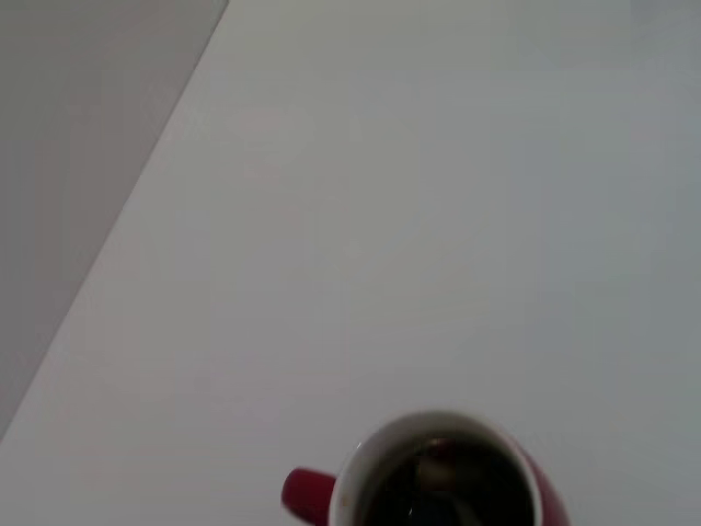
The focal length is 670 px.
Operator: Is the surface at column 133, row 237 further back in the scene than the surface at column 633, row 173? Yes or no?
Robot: yes
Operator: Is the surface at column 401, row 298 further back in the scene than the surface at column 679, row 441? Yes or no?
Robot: yes
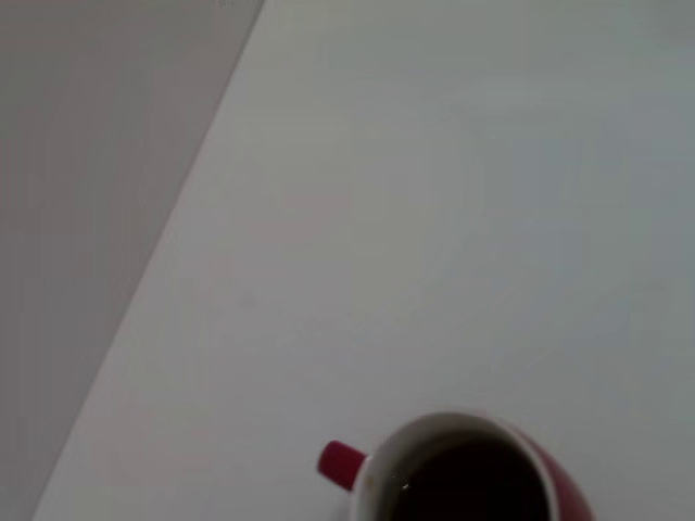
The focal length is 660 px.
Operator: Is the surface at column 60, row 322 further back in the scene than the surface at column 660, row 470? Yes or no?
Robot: yes
